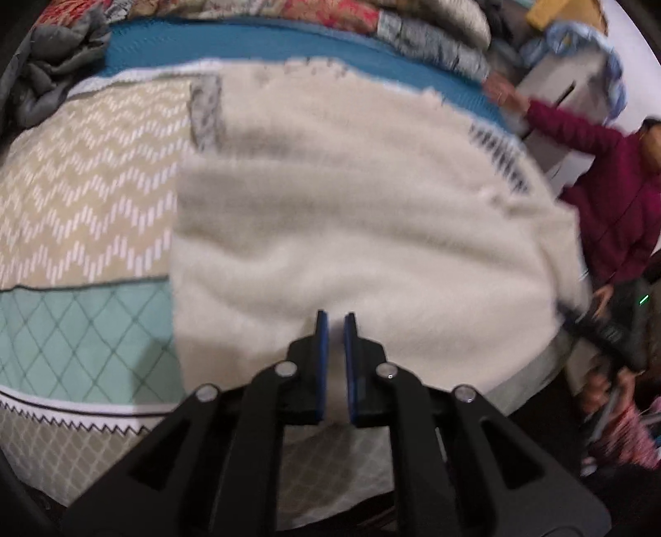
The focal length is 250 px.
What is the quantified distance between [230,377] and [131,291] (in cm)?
8.4

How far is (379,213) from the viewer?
174 mm

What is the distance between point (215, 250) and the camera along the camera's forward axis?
13.4 centimetres

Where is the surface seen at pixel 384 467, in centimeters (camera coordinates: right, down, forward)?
(3.4, 13.3, 12.2)

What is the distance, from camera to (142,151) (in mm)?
163

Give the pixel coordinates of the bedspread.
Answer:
(83, 186)

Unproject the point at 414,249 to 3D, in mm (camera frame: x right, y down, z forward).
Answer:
(61, -10, 181)

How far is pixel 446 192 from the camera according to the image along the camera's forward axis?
0.205 meters

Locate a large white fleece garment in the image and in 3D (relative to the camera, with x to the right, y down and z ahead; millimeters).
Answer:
(355, 215), at (16, -32, 167)

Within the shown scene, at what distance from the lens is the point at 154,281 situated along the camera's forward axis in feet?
0.429

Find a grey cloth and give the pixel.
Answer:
(50, 62)

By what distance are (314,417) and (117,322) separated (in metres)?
0.133

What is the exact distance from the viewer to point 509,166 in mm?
280

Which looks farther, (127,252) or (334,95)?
(334,95)

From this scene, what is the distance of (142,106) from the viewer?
182mm

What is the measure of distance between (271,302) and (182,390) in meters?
0.075

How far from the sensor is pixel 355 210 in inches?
6.59

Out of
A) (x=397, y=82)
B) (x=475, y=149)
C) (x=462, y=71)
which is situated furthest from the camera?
(x=462, y=71)

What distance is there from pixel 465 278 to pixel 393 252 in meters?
0.070

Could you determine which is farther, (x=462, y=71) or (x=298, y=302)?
(x=462, y=71)
